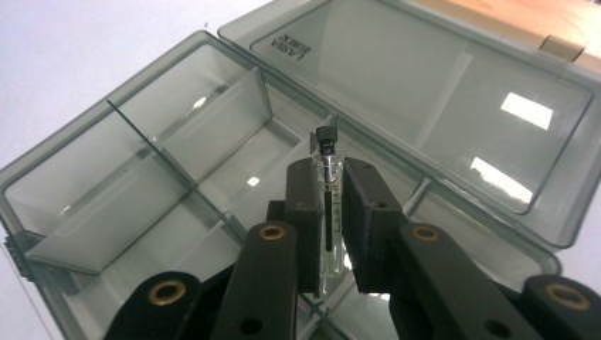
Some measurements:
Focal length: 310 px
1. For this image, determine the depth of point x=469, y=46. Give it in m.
0.203 metres
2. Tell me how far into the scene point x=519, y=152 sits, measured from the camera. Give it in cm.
16.3 centimetres
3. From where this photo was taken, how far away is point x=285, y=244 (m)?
0.068 metres
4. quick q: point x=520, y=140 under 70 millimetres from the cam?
No
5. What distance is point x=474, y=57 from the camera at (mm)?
198 millimetres
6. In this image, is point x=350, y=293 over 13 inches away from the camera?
No
